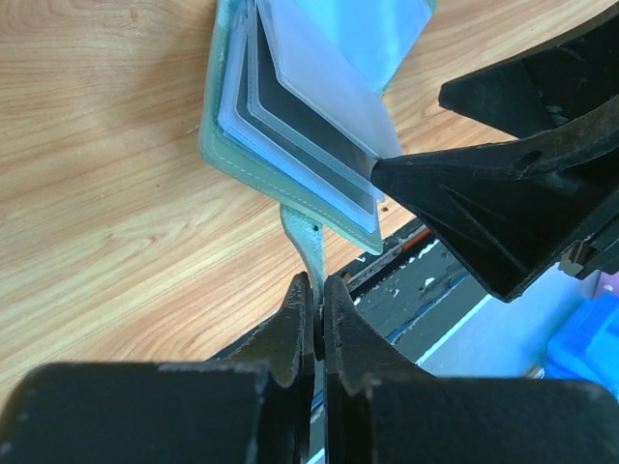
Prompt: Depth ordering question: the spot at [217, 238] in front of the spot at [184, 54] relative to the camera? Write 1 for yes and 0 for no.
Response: 0

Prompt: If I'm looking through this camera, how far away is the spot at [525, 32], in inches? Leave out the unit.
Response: 12.0

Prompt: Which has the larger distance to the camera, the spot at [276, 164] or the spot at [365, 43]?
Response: spot at [365, 43]

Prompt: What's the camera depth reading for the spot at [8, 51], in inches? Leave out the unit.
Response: 5.2

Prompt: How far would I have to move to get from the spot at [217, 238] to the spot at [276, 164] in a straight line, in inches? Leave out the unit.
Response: 2.8

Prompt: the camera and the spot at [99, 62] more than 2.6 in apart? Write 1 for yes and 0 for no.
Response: 1

